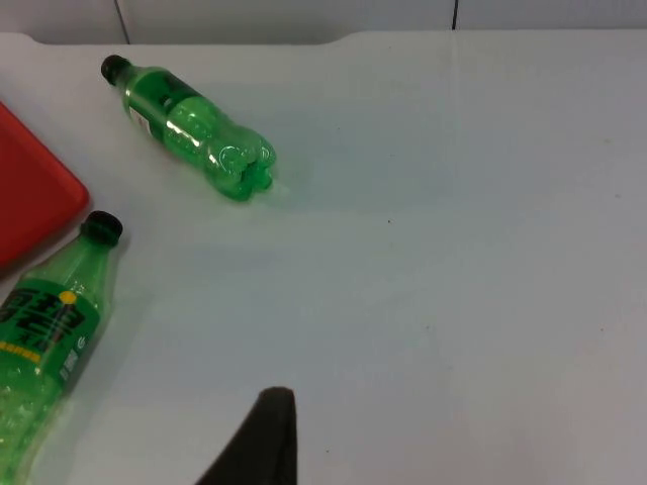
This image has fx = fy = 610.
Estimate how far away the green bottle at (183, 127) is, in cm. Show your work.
True span ≈ 5.7 cm
Edges: (168, 149), (204, 98)
Apparent span = √((204 − 168)² + (149 − 98)²) = 62 px
Depth = focal length × true span / apparent span = 610 × 5.7 / 62 = 56.1 cm
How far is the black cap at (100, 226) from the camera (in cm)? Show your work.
True span ≈ 2.8 cm
Edges: (86, 220), (119, 236)
Apparent span = √((119 − 86)² + (236 − 220)²) = 37 px
Depth = focal length × true span / apparent span = 610 × 2.8 / 37 = 46.2 cm
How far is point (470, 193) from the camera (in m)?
0.549
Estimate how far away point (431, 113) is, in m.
0.625
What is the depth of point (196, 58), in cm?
70.9
